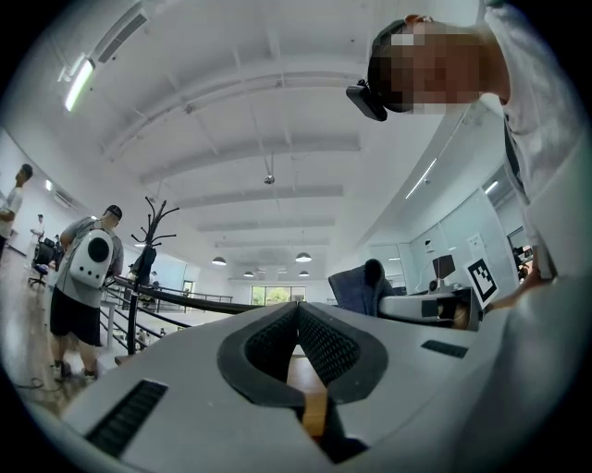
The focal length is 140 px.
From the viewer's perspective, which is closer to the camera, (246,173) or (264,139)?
(264,139)

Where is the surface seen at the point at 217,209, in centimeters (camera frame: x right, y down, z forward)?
(-289.8, -102.7, 465.4)

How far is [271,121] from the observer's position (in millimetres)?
2374

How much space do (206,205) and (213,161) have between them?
1901mm

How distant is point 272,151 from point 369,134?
226.8 cm

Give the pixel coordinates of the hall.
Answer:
(85, 286)

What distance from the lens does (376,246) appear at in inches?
181.52

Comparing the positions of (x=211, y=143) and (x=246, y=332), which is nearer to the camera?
(x=246, y=332)

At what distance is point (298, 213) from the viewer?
16.713 ft

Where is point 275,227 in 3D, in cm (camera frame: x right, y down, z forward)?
(-91.0, -39.3, 565.2)

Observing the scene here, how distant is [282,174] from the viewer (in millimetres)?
3609

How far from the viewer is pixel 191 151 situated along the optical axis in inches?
104.88

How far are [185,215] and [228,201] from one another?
2.284m

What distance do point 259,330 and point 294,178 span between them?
4045mm

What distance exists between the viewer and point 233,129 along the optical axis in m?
2.417

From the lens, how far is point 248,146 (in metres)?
2.842

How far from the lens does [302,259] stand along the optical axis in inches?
210.36

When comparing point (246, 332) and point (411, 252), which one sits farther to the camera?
point (411, 252)
